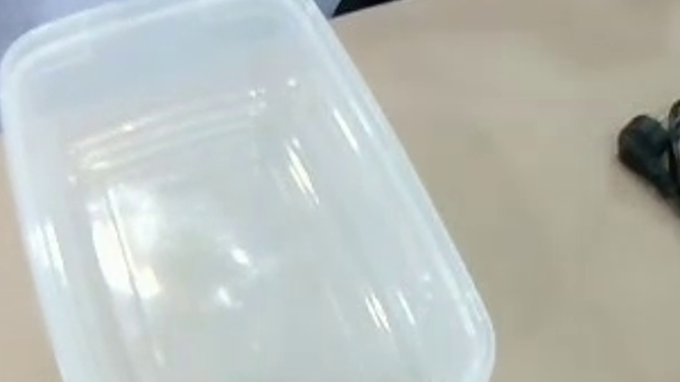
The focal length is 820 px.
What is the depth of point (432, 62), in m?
0.65
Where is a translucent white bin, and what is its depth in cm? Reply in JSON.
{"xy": [265, 315], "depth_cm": 51.7}
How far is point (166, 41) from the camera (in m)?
0.52
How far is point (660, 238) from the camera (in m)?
0.60
